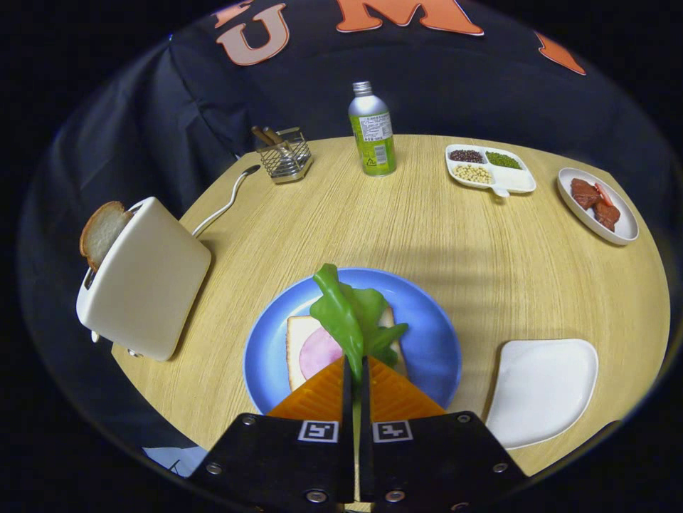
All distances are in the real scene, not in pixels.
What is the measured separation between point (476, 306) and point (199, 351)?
350 mm

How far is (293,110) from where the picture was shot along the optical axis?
0.627 m

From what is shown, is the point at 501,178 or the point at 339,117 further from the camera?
the point at 339,117

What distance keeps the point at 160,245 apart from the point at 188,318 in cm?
13.6

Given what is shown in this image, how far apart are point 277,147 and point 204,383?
1.447 ft

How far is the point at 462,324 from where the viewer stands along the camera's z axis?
0.657ft

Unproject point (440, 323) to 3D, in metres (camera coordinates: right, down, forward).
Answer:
(0.085, 0.066, 0.182)

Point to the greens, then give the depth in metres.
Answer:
[350, 318], 0.146 metres

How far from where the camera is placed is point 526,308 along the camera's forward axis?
0.186 meters

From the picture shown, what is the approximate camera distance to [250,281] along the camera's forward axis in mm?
311

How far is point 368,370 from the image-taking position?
0.119 metres

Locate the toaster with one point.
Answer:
(145, 278)

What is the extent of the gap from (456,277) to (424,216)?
0.379 ft

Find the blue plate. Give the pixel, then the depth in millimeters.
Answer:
[427,334], 189 millimeters

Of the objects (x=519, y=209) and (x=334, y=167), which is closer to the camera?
(x=519, y=209)

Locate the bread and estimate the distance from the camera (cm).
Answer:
(297, 341), 20.5 cm

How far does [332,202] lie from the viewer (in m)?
0.376

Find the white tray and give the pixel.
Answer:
(542, 389)

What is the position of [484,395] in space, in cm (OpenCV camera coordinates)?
(12.8, 14.5, 14.6)

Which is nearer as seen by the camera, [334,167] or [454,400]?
[454,400]

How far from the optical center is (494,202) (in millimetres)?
289

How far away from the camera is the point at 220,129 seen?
0.733 metres
